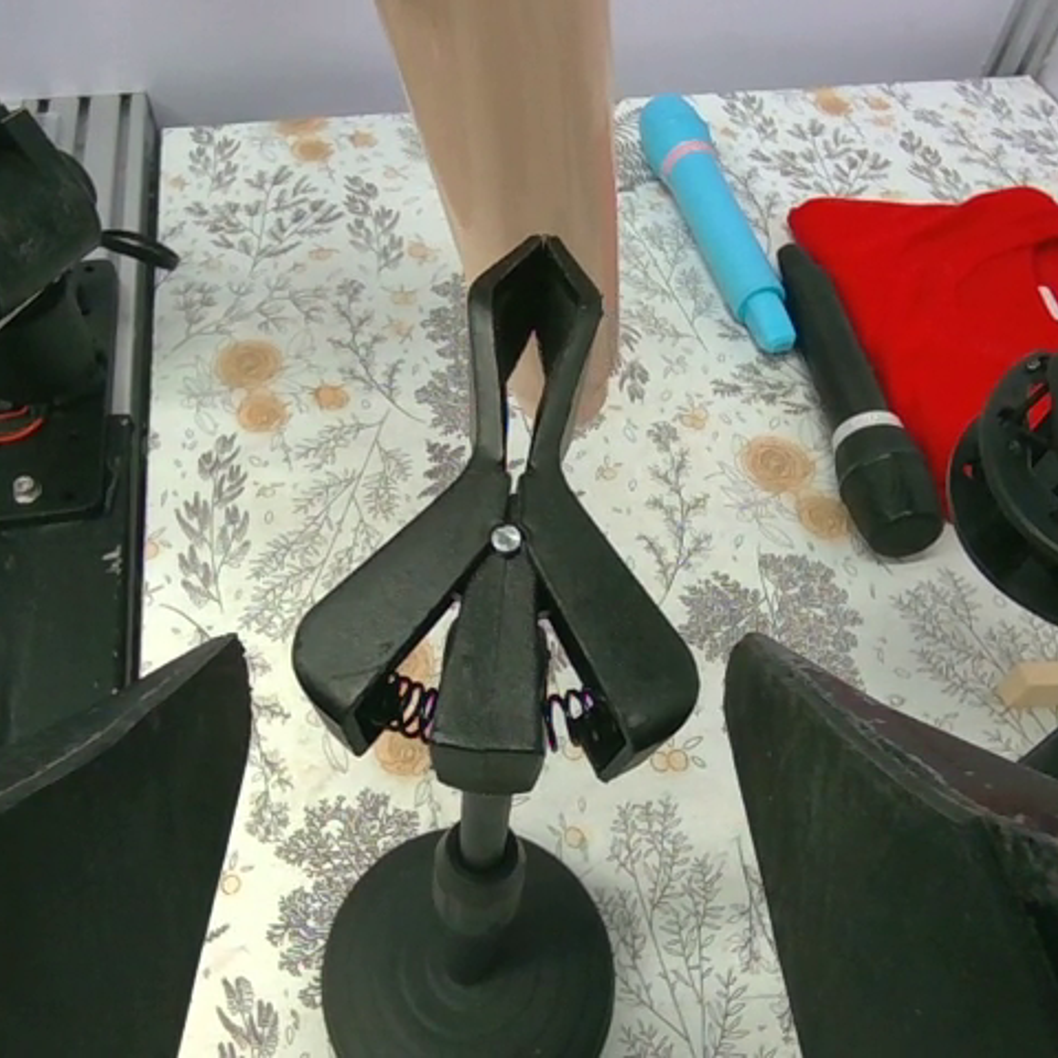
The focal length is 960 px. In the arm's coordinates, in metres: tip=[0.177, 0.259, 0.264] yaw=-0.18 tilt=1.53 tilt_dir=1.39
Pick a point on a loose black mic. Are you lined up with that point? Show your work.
Loose black mic: at (862, 430)
Going straight down, the gripper lands at: (486, 656)
Error right in the image ~ 0.197 m
Error up in the image ~ 0.264 m
Image right, in the arm's axes = (cos(yaw), sin(yaw)) = (cos(-0.18), sin(-0.18)) = (0.984, -0.179)
Image up, in the arm's axes = (-sin(yaw), cos(yaw)) = (0.179, 0.984)
Move = error right * image right + error up * image up = 0.197 * (0.984, -0.179) + 0.264 * (0.179, 0.984) = (0.241, 0.225) m
Target = tip + move = (0.177, 0.259) + (0.241, 0.225) = (0.418, 0.484) m
Distance to move = sqrt(0.241**2 + 0.225**2) = 0.330 m
Lined up (within 0.02 m)? 0.330 >= 0.02, so no
